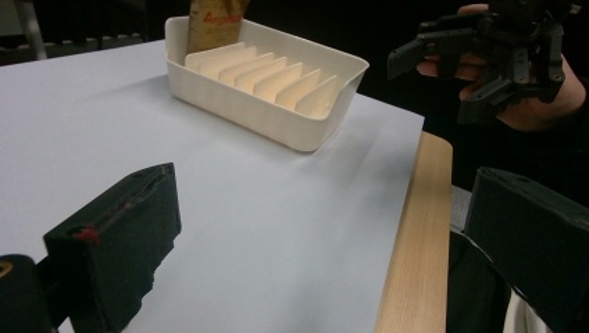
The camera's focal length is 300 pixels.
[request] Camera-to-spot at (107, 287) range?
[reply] About 0.061 meters from the camera.
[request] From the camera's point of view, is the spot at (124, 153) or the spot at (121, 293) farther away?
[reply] The spot at (124, 153) is more distant.
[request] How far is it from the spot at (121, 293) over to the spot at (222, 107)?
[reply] Somewhere around 0.314 meters.
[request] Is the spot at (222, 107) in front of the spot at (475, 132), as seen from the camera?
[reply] yep
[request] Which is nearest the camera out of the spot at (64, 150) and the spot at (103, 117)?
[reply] That would be the spot at (64, 150).
